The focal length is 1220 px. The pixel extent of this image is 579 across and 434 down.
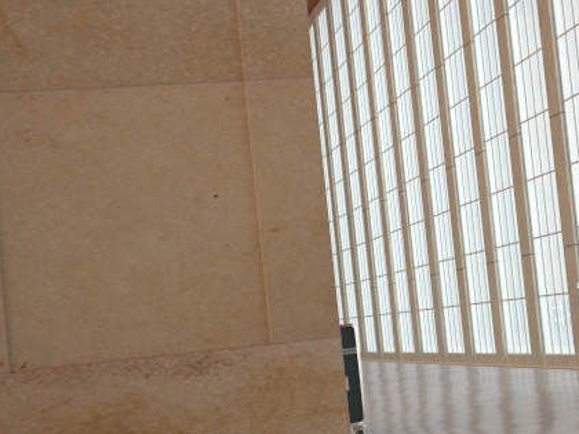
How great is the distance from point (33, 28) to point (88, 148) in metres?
0.97

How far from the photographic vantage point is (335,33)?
190 ft

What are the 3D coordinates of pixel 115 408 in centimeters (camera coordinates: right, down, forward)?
(-129, 143, 926)

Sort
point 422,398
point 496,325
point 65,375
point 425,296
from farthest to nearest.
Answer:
point 425,296, point 496,325, point 422,398, point 65,375

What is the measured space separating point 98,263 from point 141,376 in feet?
2.97

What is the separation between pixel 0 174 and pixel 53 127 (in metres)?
0.52

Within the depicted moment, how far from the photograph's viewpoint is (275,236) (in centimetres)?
959

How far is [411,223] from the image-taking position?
47542mm

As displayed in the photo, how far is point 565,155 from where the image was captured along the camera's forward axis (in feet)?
103

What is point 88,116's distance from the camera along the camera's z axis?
9495mm

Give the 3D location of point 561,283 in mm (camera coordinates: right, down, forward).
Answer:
(7412, 1794, 32684)

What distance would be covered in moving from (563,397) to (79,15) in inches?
469

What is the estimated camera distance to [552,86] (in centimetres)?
3204

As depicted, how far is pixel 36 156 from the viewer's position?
9.40 metres

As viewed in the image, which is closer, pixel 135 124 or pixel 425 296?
pixel 135 124

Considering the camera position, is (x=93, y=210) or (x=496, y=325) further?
(x=496, y=325)

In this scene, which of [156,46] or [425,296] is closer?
[156,46]

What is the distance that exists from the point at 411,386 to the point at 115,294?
17.8 metres

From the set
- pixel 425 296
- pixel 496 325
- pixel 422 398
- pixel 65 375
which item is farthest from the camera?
pixel 425 296

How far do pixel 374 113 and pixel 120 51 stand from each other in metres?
42.2

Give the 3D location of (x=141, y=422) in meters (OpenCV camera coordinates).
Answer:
(-1.10, 1.54, 9.28)

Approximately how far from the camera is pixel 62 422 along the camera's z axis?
30.2 feet

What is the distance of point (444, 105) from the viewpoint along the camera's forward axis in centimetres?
4158
